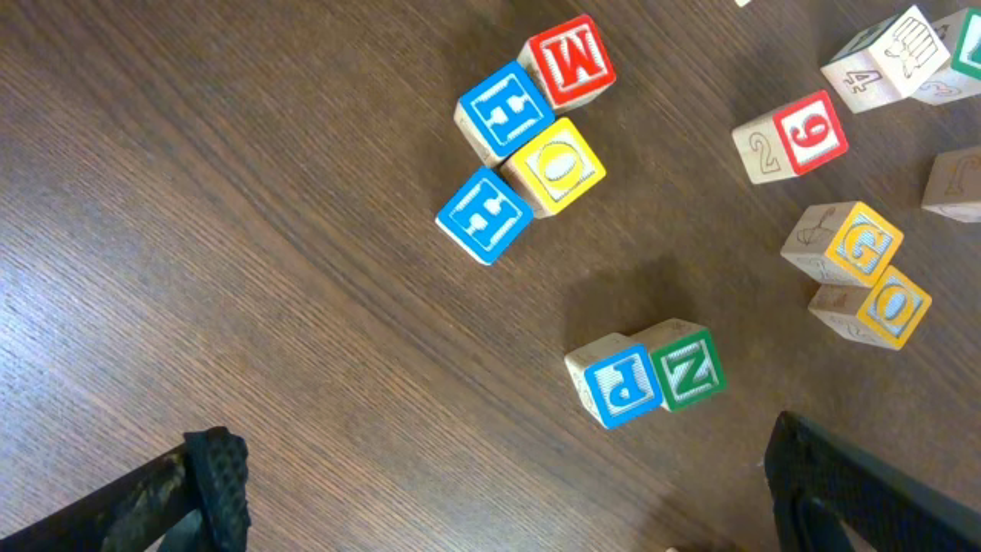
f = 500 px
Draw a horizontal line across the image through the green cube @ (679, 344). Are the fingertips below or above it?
Below
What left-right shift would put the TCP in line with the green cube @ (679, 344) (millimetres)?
84 right
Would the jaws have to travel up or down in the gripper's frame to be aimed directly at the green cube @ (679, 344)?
down
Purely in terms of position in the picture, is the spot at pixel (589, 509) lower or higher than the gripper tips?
Lower
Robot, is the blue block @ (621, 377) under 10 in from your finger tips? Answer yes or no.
Yes
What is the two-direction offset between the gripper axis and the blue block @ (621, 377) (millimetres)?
57 right, then 62 down
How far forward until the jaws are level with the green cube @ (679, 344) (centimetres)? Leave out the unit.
11.4
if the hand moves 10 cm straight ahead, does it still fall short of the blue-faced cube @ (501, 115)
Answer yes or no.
Yes
